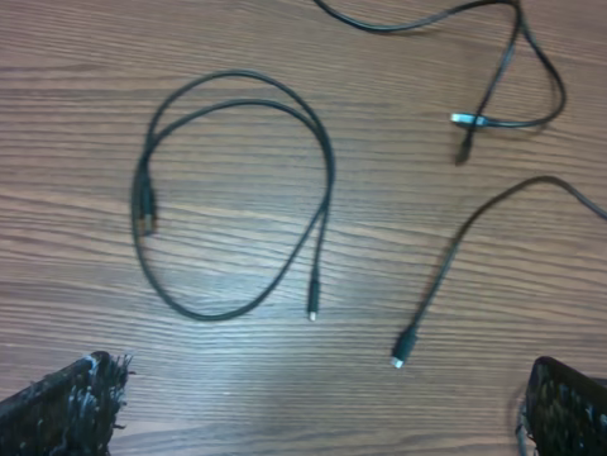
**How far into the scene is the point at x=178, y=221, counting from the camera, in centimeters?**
About 34.0 cm

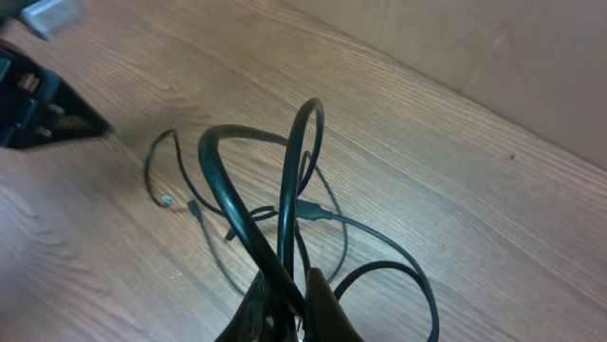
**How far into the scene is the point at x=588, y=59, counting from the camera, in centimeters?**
About 32.4 cm

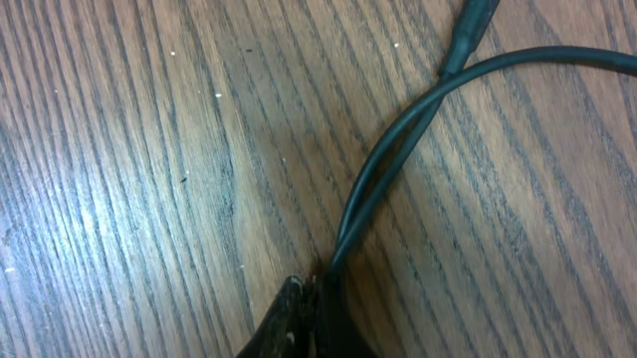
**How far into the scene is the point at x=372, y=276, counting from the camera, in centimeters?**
About 10.5 cm

